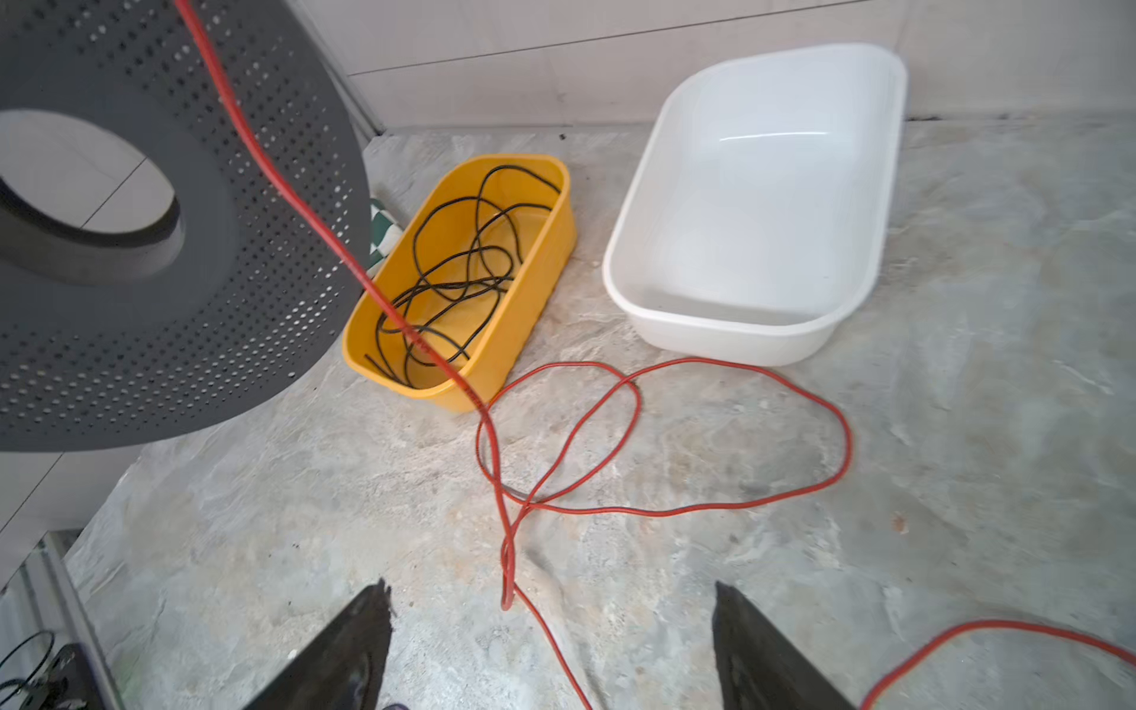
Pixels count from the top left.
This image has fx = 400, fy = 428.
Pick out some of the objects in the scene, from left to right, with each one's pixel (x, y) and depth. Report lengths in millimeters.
1. black cable: [489, 270]; 413 mm
2. yellow plastic container: [548, 239]; 337 mm
3. white plastic tub: [751, 223]; 337 mm

